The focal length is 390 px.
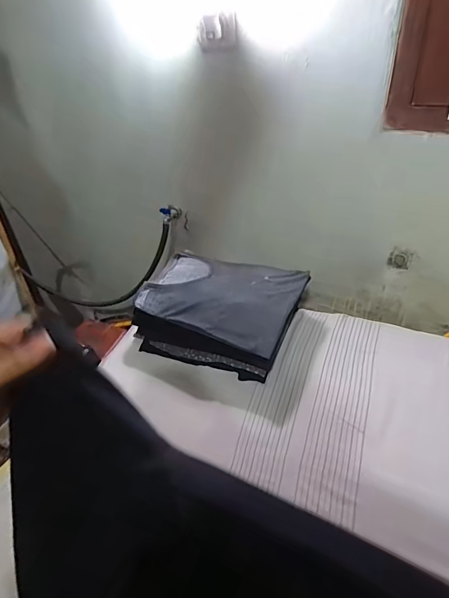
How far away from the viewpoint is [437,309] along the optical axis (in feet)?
3.164

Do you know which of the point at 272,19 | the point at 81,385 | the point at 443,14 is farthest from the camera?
the point at 272,19

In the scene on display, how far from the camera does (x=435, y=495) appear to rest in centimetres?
66.2

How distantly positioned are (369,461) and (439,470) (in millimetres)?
118

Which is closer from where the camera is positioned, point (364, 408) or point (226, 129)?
point (364, 408)

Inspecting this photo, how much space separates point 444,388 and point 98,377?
0.732 metres

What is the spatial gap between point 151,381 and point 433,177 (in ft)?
2.506

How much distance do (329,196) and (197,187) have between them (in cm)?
39.7

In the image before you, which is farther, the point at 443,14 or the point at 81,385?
the point at 443,14

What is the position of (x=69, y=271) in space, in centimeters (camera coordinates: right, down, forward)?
(-62.1, -11.2, 154.4)

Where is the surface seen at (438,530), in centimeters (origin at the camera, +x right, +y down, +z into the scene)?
(35.3, 38.2, 63.7)

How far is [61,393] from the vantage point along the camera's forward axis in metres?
0.294

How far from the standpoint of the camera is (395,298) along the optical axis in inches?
39.39

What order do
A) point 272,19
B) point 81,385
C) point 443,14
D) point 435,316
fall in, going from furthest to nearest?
point 435,316
point 272,19
point 443,14
point 81,385

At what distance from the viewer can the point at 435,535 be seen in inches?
24.91

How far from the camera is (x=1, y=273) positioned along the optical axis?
39.72 inches

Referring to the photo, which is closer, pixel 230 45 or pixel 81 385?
pixel 81 385

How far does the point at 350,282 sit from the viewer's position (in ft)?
3.403

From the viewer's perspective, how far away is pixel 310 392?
0.813 meters

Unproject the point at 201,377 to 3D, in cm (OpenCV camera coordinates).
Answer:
(-5.5, 18.5, 90.3)

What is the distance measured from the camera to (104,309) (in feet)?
5.140

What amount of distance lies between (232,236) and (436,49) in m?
0.620

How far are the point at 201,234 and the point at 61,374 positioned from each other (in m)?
0.922
